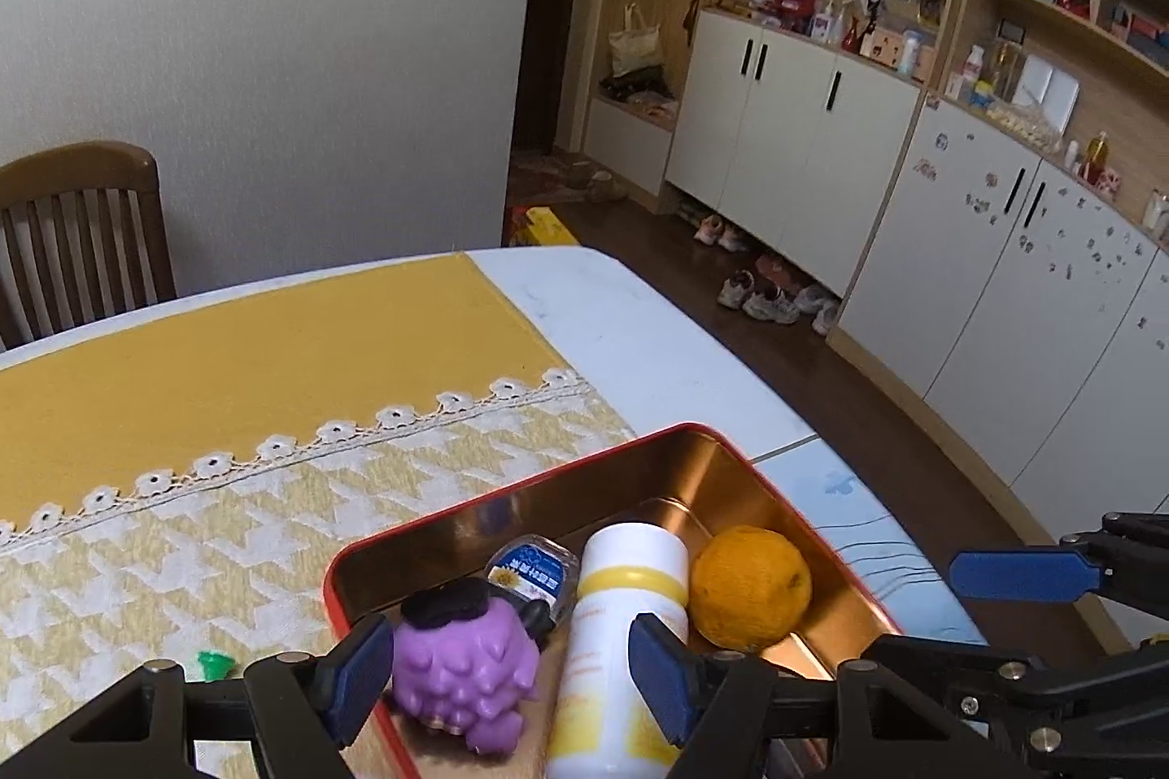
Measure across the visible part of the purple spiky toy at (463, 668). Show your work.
Physical span ≈ 5.7 cm
Edge pixels: (450, 735), (482, 578)
Span in the image = √((482 - 450)² + (735 - 578)²) = 160 px
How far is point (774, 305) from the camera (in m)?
1.902
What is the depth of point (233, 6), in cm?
68.5
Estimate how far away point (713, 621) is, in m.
0.231
